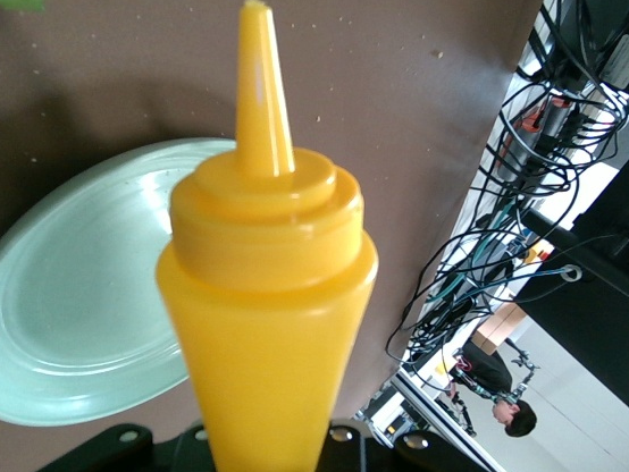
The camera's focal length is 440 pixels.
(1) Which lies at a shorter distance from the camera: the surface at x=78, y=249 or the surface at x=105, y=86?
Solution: the surface at x=105, y=86
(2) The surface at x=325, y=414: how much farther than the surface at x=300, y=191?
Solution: 2.1 centimeters
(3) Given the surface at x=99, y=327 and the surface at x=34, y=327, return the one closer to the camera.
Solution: the surface at x=34, y=327
